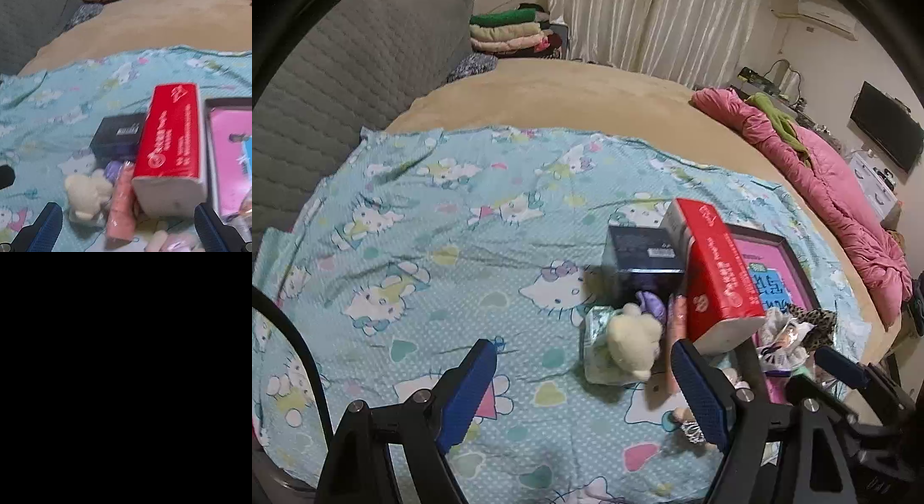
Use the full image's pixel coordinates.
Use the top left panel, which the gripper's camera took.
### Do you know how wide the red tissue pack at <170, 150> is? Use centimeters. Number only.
6.9

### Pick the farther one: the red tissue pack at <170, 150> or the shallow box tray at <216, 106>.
shallow box tray

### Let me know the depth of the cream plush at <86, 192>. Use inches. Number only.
9.9

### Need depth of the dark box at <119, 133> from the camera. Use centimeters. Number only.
29.7

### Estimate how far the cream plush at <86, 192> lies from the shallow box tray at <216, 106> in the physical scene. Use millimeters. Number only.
255

